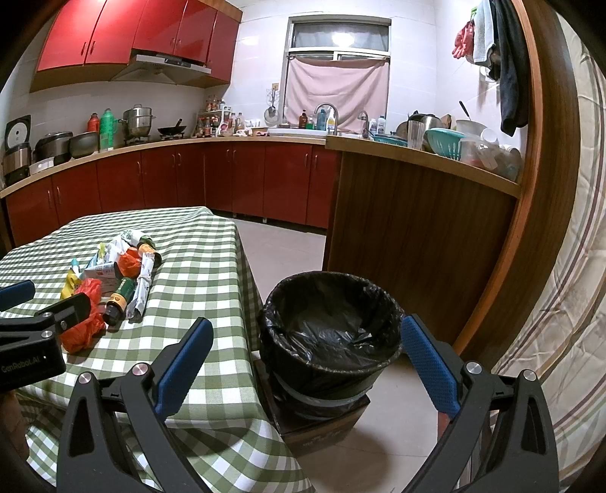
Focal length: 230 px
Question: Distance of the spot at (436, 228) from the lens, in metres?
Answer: Roughly 0.588 metres.

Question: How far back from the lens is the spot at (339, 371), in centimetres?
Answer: 25.5 centimetres.

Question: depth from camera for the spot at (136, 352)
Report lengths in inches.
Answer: 6.6 inches from the camera.

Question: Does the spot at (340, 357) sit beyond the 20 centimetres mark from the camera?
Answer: Yep

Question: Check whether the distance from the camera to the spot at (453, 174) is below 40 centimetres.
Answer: Nope

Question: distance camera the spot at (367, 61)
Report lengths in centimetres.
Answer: 169.3 centimetres from the camera.

